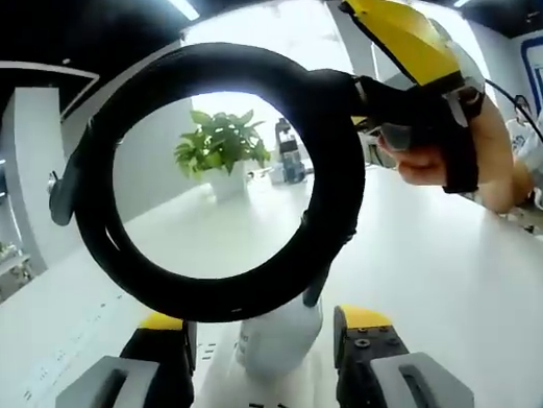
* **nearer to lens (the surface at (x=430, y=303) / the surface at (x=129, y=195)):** the surface at (x=430, y=303)
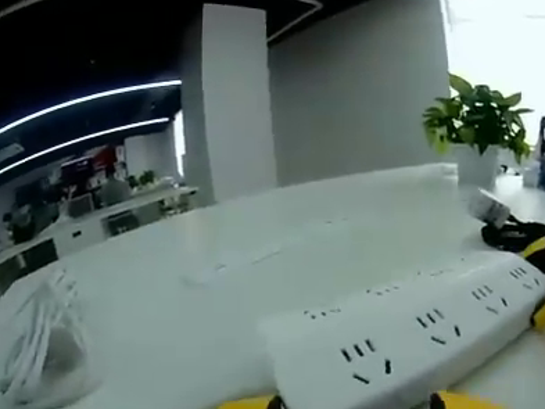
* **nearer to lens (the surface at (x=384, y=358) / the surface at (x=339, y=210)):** the surface at (x=384, y=358)
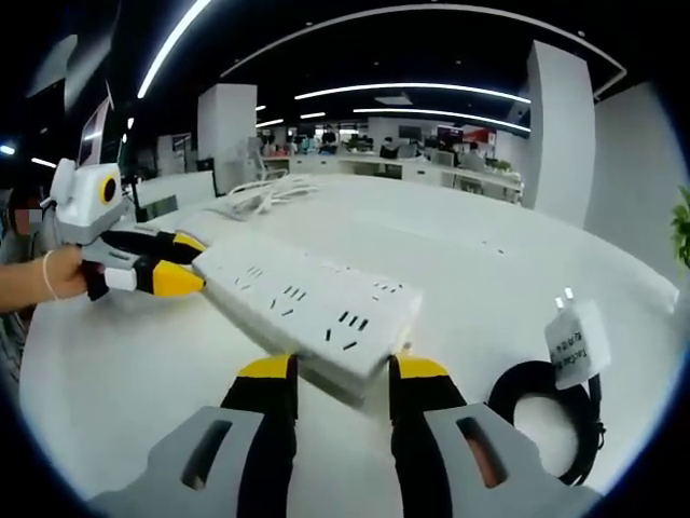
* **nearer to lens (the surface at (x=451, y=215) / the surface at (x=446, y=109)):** the surface at (x=451, y=215)
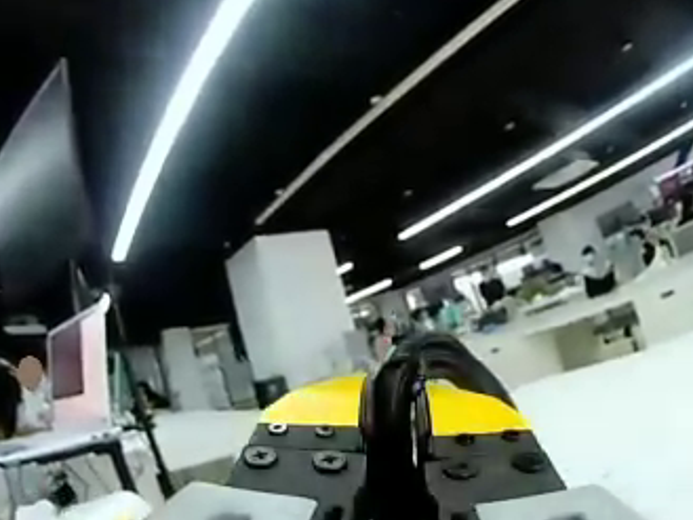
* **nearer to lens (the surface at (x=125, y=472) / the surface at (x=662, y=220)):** the surface at (x=125, y=472)
